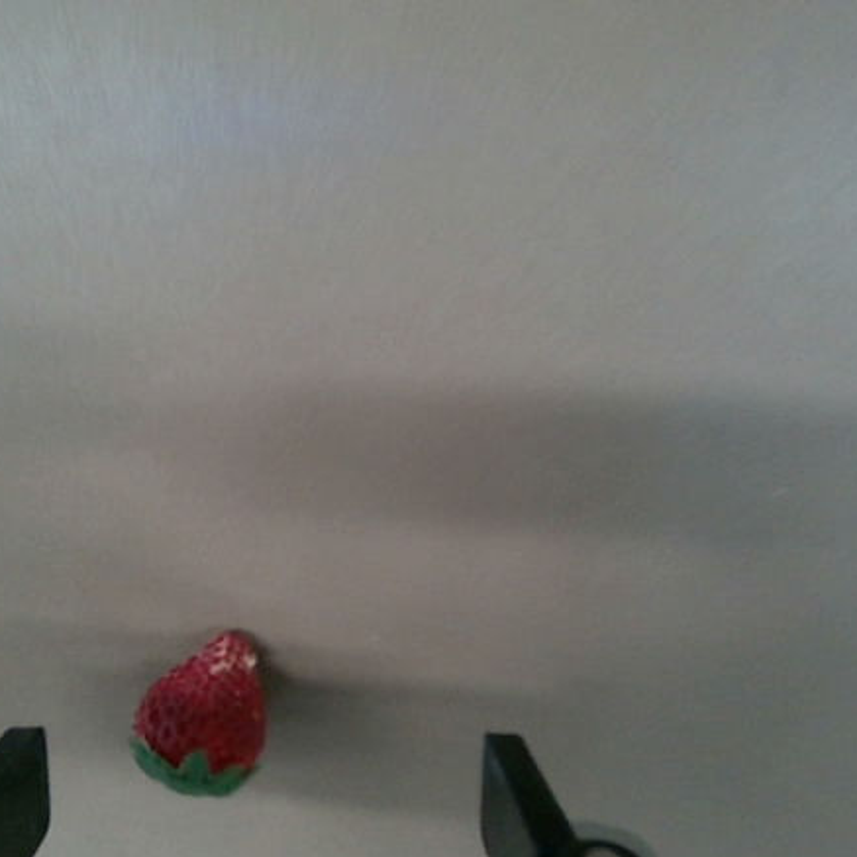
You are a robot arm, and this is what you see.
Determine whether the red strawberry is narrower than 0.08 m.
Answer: Yes.
